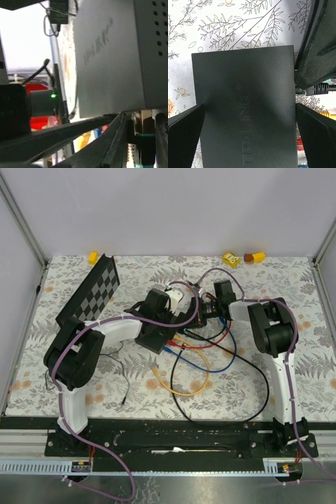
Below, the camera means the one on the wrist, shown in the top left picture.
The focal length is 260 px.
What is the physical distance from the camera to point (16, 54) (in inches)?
35.99

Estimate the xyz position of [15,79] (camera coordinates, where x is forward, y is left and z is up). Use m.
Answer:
(0.972, 0.231, 0.015)

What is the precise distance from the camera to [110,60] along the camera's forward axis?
158 millimetres

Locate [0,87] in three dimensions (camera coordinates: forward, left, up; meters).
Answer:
(0.197, 0.056, -0.002)

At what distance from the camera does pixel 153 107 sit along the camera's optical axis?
0.377 ft

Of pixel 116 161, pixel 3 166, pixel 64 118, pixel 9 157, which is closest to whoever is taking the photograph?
pixel 3 166

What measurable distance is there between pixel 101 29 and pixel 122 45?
0.133ft

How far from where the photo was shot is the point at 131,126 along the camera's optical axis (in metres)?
0.14

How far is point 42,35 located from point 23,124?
0.70 metres

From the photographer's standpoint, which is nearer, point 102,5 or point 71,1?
point 102,5

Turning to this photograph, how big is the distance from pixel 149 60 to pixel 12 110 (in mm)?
119

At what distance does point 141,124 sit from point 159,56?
0.04m

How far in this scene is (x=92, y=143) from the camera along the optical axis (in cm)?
9.7

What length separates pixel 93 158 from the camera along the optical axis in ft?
0.27

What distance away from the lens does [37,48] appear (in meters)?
0.91

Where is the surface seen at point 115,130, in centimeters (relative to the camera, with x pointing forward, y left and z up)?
(11.0, -1.3, -2.0)

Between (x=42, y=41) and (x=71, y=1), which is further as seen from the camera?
(x=42, y=41)

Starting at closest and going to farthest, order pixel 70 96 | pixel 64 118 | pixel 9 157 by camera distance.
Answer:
pixel 9 157, pixel 70 96, pixel 64 118

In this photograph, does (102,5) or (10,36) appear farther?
(10,36)

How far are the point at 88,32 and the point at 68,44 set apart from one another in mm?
290

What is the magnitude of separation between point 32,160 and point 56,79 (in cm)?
49.4

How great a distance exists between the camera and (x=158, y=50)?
0.388ft

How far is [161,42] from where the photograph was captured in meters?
0.12
